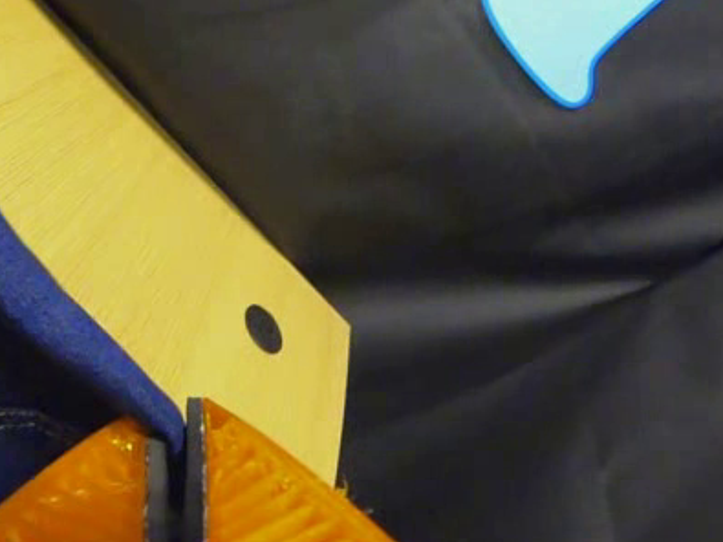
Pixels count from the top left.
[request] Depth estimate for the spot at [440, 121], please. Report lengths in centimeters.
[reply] 66.7 cm
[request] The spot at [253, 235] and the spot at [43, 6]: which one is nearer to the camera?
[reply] the spot at [43, 6]
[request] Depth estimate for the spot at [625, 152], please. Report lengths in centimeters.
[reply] 71.2 cm
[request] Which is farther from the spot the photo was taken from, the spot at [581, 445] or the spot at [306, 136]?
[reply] the spot at [581, 445]
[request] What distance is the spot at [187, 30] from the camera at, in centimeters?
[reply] 57.6 cm
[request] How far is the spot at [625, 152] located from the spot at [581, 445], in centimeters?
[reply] 45.4 cm
